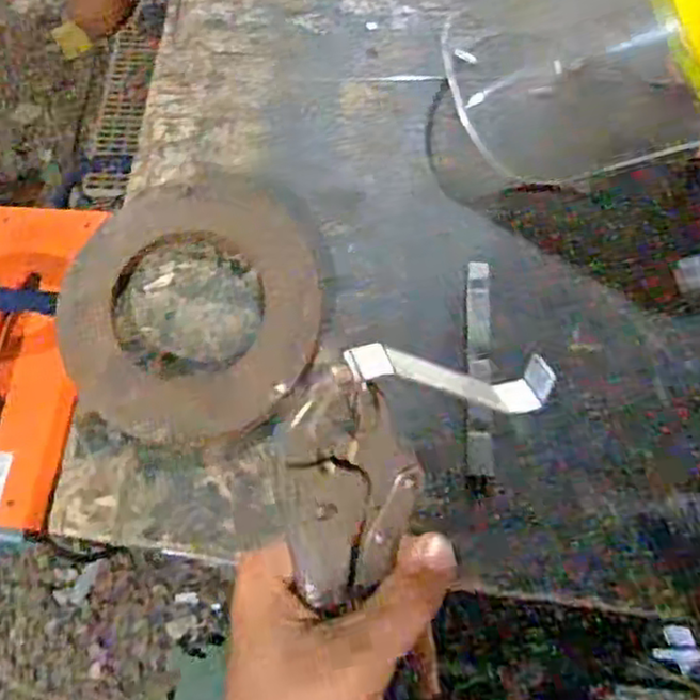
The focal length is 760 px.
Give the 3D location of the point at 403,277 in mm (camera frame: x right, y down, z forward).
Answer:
(49, -72, 728)

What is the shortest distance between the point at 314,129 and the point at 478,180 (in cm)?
17.5

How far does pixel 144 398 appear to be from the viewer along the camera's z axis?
2.251 ft

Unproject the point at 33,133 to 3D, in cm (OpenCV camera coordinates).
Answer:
(-74.7, -50.6, 165.9)

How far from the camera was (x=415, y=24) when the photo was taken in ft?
2.64

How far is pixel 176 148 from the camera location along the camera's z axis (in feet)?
2.48

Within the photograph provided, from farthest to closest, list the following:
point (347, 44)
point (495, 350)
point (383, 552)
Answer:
point (347, 44) > point (495, 350) > point (383, 552)

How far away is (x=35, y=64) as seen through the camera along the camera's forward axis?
5.437ft

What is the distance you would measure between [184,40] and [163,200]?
20.0 centimetres

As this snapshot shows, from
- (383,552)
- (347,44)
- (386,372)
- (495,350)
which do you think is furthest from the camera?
(347,44)

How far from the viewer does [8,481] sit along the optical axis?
0.89 m

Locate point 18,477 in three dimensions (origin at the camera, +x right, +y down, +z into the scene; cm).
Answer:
(-38.5, 14.2, 88.8)

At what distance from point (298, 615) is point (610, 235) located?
19.53 inches

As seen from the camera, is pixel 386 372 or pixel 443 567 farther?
pixel 443 567

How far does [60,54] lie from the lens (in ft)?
5.45

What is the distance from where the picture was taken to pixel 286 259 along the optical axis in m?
0.72

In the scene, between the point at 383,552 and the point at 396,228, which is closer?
the point at 383,552

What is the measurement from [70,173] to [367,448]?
154.6cm

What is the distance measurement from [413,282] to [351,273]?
6.1cm

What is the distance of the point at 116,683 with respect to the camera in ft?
4.50

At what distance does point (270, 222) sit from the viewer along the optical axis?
733 mm

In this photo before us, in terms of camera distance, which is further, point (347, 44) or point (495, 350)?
point (347, 44)
